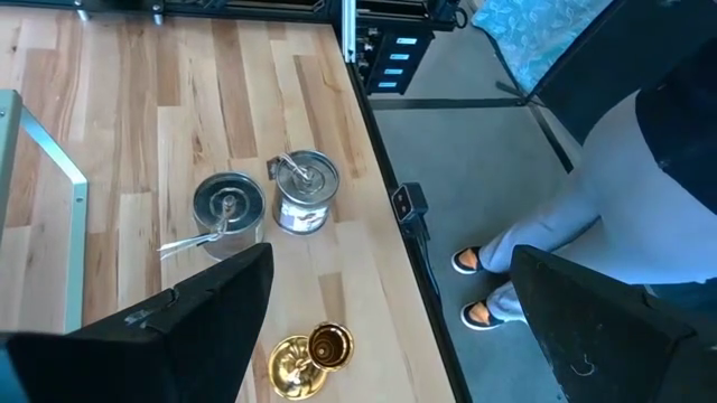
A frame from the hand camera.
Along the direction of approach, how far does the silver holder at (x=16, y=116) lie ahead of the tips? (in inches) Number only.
9.1
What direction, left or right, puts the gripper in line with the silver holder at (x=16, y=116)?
left
